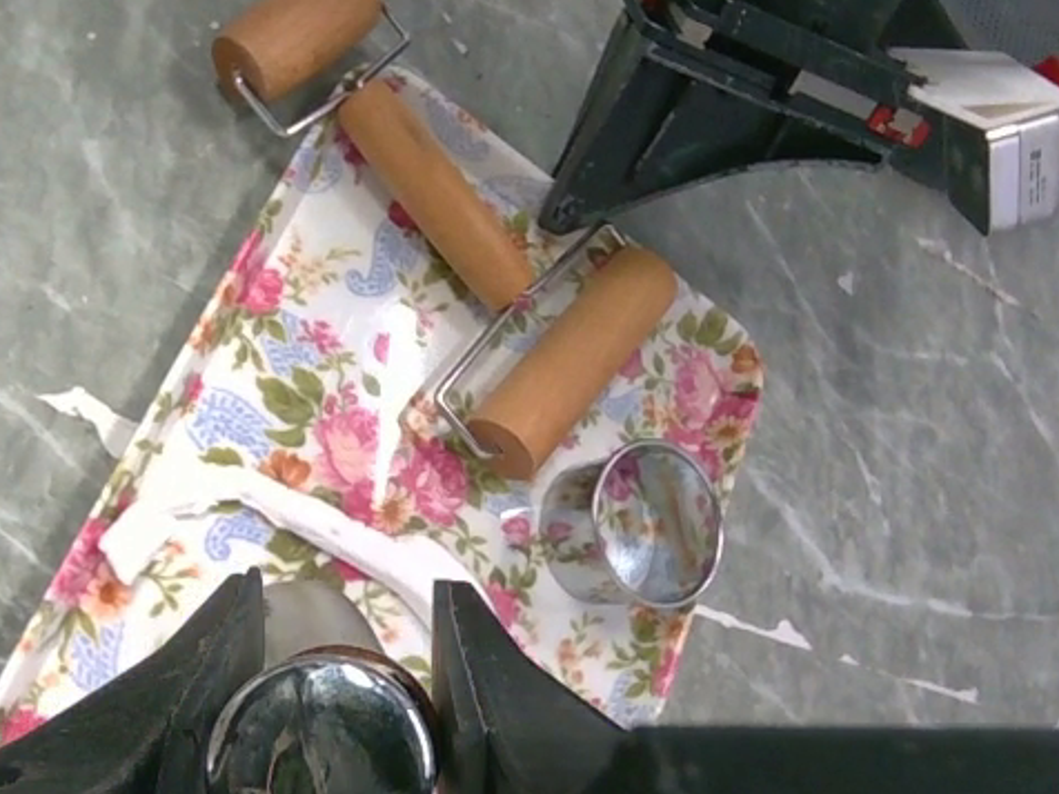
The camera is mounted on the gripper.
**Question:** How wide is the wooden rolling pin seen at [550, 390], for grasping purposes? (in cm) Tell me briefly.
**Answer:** The wooden rolling pin seen at [550, 390] measures 2.9 centimetres across.

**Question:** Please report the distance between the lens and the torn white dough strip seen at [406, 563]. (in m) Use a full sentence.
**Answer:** Relative to the camera, the torn white dough strip seen at [406, 563] sits at a depth of 0.324 metres.

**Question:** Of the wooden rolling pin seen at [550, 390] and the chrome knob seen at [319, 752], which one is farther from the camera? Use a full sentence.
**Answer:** Of the chrome knob seen at [319, 752] and the wooden rolling pin seen at [550, 390], the one farther from the camera is the wooden rolling pin.

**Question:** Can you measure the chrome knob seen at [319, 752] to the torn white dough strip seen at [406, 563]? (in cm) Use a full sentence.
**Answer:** As the crow flies, the chrome knob seen at [319, 752] to the torn white dough strip seen at [406, 563] is 22.7 centimetres.

